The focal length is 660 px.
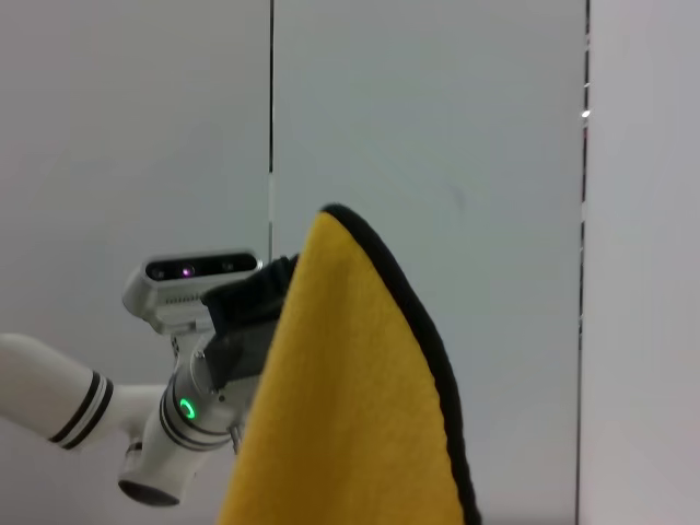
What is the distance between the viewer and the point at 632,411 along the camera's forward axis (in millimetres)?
725

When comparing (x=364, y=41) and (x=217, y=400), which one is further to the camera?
(x=364, y=41)

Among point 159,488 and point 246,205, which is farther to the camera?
point 246,205

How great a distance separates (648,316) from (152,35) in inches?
24.24

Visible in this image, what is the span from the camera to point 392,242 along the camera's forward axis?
0.789m

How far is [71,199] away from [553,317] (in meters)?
0.579

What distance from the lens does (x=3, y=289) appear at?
71.1 cm

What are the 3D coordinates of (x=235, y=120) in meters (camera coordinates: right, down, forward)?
(-0.138, -0.163, 0.755)

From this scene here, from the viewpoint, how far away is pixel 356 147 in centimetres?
78.1

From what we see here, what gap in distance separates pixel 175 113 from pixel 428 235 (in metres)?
0.323

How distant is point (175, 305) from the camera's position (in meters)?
0.409

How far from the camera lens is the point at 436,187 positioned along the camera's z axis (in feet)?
2.623

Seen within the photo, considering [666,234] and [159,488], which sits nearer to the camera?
[159,488]

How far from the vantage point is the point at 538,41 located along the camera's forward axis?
2.681ft

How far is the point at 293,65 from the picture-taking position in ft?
2.514

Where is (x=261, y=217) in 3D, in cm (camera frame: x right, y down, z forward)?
(-11.0, -5.4, 76.2)

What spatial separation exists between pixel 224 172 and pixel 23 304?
0.256 meters

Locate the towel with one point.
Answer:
(350,405)
